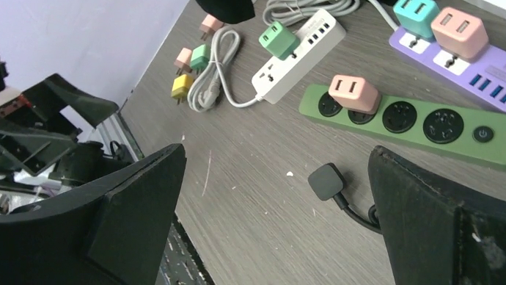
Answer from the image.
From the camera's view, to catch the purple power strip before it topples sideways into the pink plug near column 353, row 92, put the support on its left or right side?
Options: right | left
left
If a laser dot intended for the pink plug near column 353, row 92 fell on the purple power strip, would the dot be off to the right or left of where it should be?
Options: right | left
right
